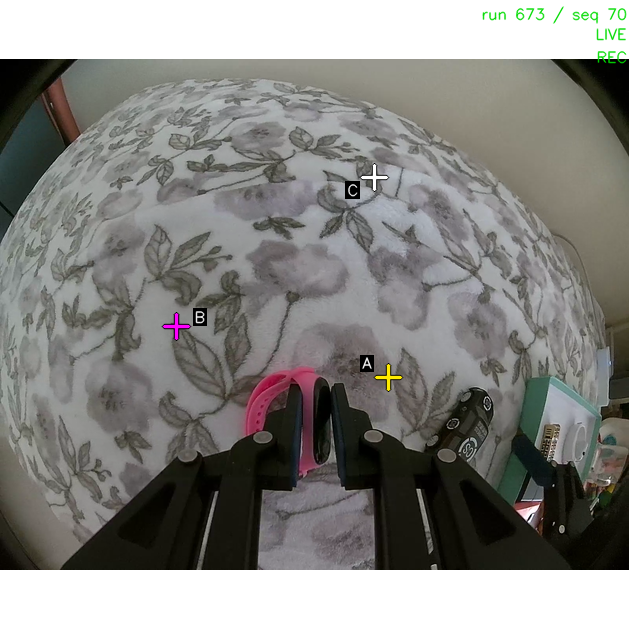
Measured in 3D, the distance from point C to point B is 21.2 cm.
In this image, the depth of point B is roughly 14.5 cm.
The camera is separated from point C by 19.2 cm.
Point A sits 15.5 cm from the camera.
